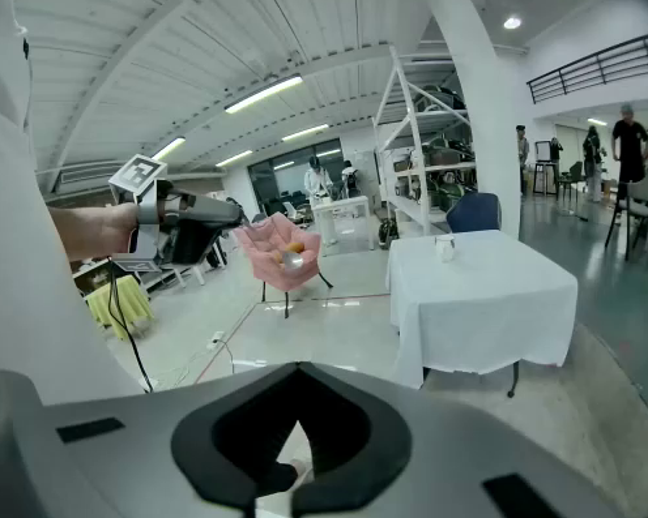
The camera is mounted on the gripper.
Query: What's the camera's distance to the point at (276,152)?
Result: Around 517 cm.
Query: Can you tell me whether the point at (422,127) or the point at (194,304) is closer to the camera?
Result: The point at (422,127) is nearer.
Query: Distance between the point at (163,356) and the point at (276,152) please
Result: Roughly 552 cm.
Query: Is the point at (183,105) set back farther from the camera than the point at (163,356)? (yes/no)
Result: yes
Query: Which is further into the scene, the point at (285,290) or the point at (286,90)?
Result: I'd go with the point at (286,90).
